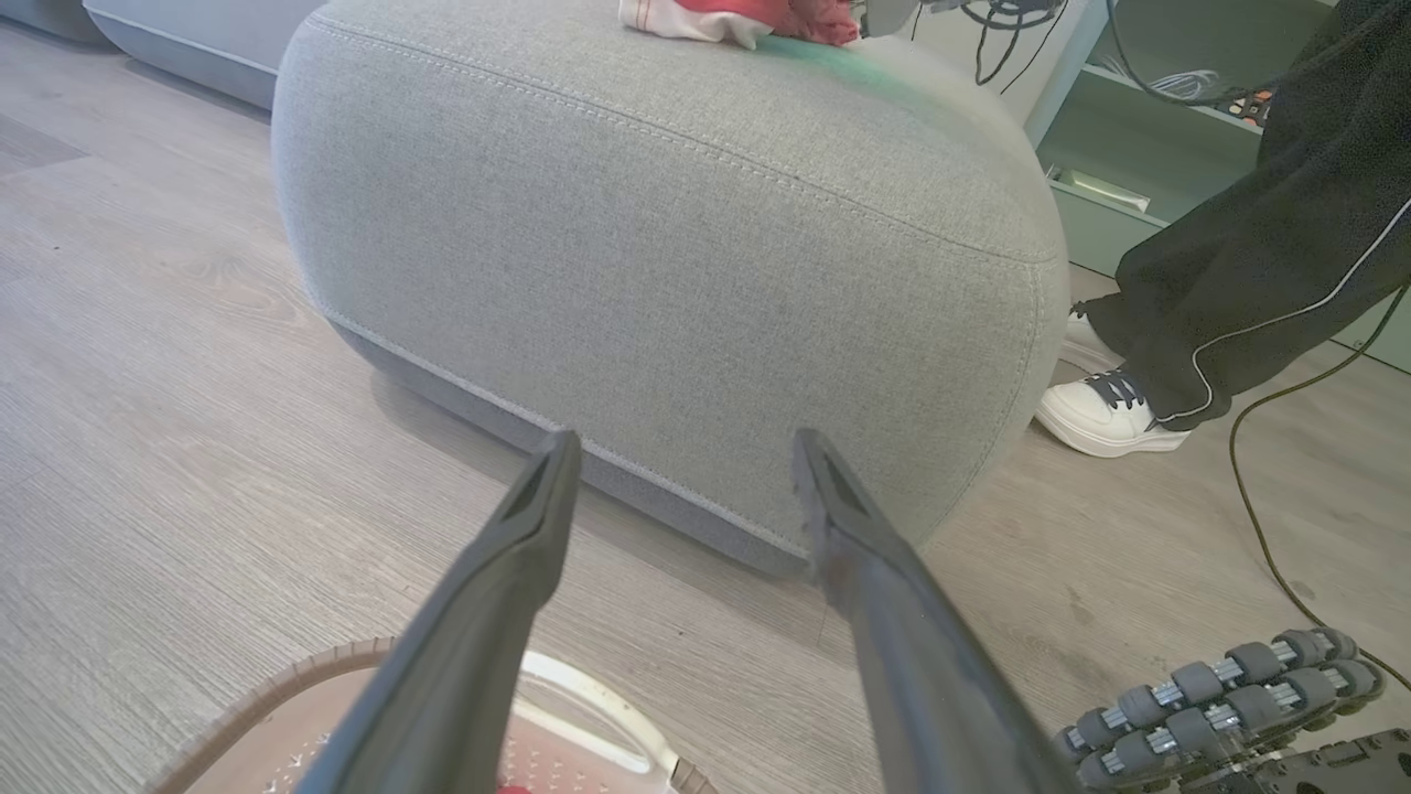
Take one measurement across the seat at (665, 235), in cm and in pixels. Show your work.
True size ≈ 32.3 cm
Endpoints: (630, 506), (691, 43)
Size in the image = √((691 - 630)² + (506 - 43)²) = 467 px
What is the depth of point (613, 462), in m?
0.391
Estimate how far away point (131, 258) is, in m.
0.620
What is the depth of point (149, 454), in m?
0.439
